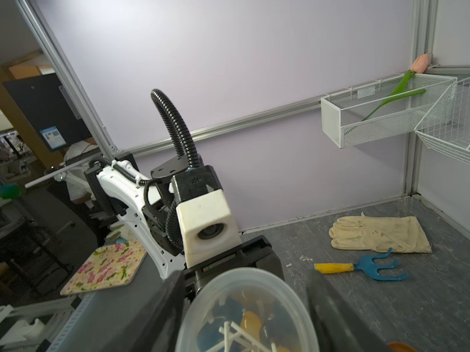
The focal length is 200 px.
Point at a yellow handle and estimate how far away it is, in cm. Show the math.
Location: (327, 268)
Edge pixels: (314, 268), (353, 268)
Size in pixels = 353 - 314 = 39 px
True size ~ 10.0 cm
Depth = focal length * true size / size in pixels = 200 * 10.0 / 39 = 51.3 cm
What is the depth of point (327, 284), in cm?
8.1
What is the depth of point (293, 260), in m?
0.606
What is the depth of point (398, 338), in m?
0.394
